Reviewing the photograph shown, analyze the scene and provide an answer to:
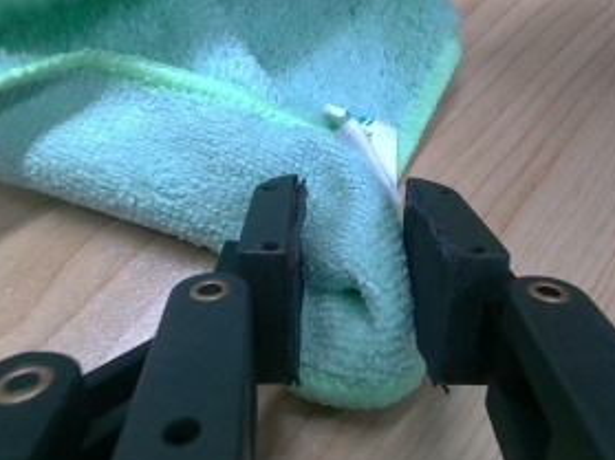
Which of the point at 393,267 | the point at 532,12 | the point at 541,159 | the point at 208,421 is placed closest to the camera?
the point at 208,421

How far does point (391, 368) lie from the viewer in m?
0.085

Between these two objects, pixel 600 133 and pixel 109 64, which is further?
pixel 600 133

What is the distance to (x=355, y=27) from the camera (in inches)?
5.49

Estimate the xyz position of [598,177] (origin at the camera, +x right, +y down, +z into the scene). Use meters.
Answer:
(0.086, -0.016, 0.138)

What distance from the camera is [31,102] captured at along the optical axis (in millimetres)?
105

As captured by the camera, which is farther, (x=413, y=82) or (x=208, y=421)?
(x=413, y=82)

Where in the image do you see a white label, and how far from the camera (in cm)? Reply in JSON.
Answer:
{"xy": [367, 137], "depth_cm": 10.8}

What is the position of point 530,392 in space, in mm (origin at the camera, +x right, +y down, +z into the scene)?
(31, 23, 66)

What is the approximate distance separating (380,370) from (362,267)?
1.9 cm

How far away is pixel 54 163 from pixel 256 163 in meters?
0.042

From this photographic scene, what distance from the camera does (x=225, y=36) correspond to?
5.18 inches

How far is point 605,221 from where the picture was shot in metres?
0.131

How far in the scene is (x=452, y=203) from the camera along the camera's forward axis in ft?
0.286

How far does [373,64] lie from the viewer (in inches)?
5.21

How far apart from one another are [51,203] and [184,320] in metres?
0.072

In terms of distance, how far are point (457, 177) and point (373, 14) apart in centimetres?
5.4

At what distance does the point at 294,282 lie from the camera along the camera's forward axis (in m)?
0.077
